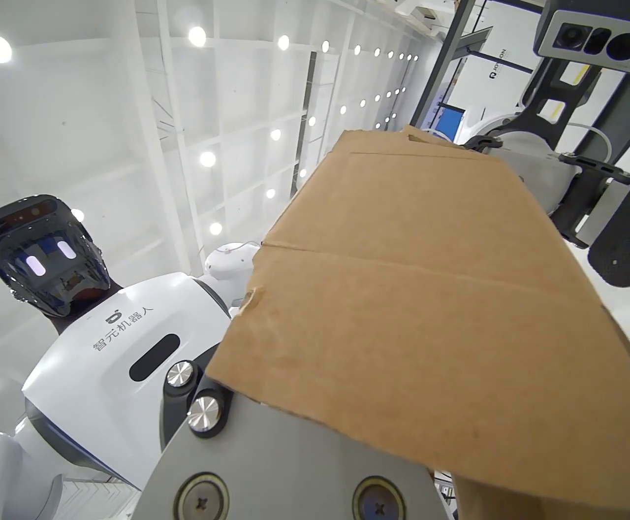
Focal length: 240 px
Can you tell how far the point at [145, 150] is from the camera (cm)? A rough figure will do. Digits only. 258
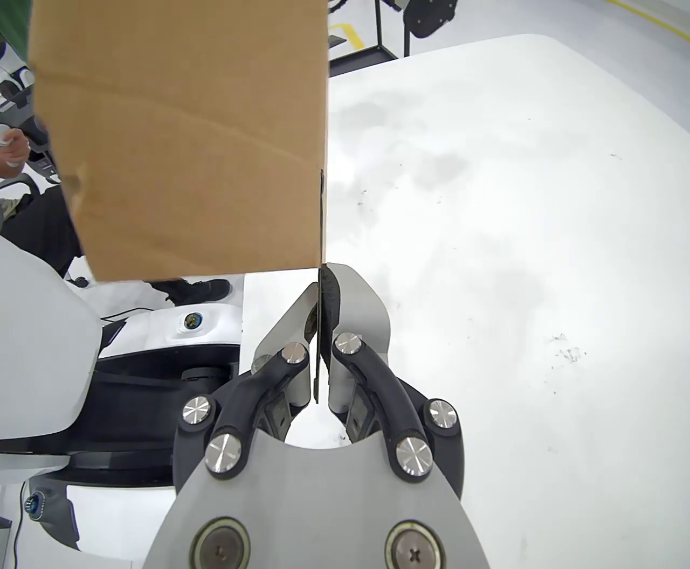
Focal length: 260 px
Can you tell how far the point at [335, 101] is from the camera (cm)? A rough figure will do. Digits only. 47
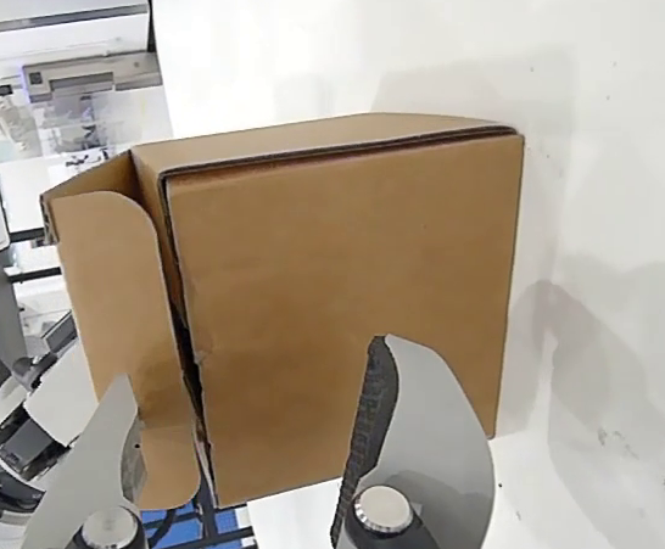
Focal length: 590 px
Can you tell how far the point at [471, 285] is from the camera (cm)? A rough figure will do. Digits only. 15
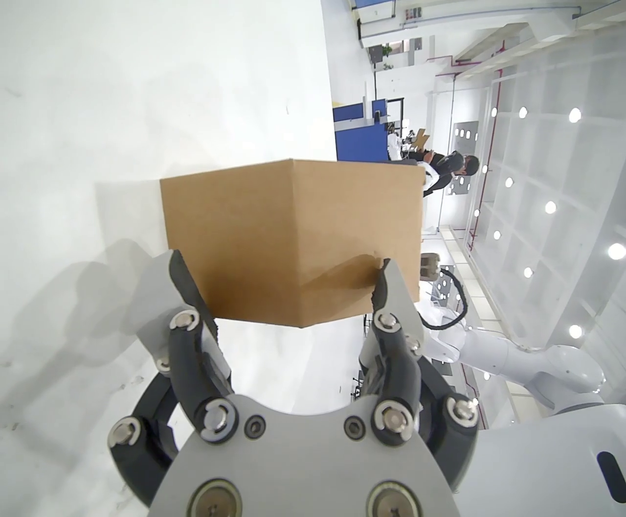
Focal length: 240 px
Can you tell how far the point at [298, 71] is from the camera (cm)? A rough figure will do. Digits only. 32
